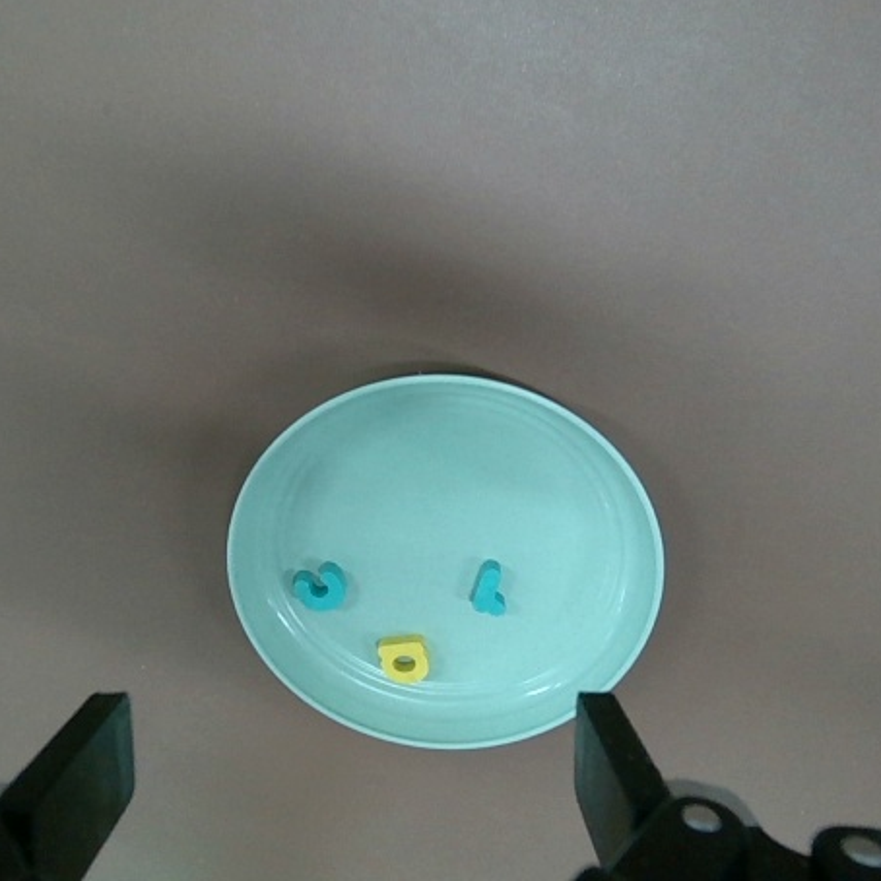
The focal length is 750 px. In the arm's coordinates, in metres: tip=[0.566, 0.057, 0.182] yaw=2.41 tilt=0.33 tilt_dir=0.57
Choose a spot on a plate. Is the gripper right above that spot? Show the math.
Plate: pixel (439, 493)
Where the gripper would land: (416, 403)
Gap right in the picture ≈ 0.009 m
Gap up in the picture ≈ -0.048 m
Picture right, in the arm's axes = (cos(yaw), sin(yaw)) = (cos(2.41), sin(2.41)) = (-0.744, 0.668)
Picture up, in the arm's axes = (-sin(yaw), cos(yaw)) = (-0.668, -0.744)
Move = gap right · picture right + gap up · picture up = 0.009 · (-0.744, 0.668) + (-0.048) · (-0.668, -0.744) = (0.025, 0.042) m
Goal = tip + move = (0.566, 0.057) + (0.025, 0.042) = (0.591, 0.099) m
Length of the move = √(0.025² + 0.042²) = 0.049 m
Lined up (within 0.02 m)? 0.049 ≥ 0.02, so no
